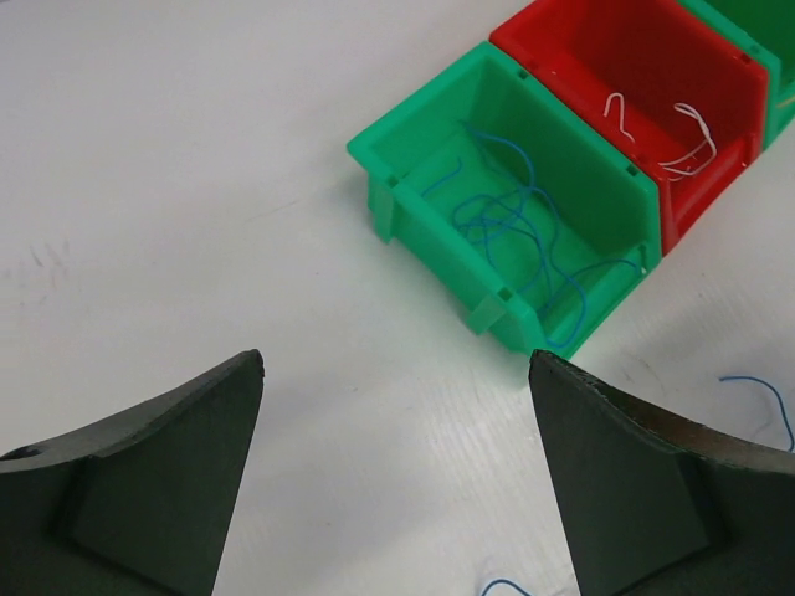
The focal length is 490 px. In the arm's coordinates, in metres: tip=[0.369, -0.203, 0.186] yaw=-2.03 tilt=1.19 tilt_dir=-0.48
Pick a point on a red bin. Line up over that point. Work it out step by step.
Red bin: pixel (639, 67)
Where the gripper would land: (383, 412)
Offset right in the picture ≈ 0.186 m
Offset up in the picture ≈ 0.248 m
Picture right, in the arm's axes = (cos(yaw), sin(yaw)) = (cos(-2.03), sin(-2.03)) = (-0.443, -0.896)
Picture up, in the arm's axes = (-sin(yaw), cos(yaw)) = (0.896, -0.443)
Move = offset right × picture right + offset up × picture up = 0.186 × (-0.443, -0.896) + 0.248 × (0.896, -0.443) = (0.140, -0.277) m
Target = tip + move = (0.369, -0.203) + (0.140, -0.277) = (0.509, -0.480) m
Length of the move = √(0.140² + (-0.277)²) = 0.310 m
Lined up already (within 0.02 m)? 0.310 ≥ 0.02, so no
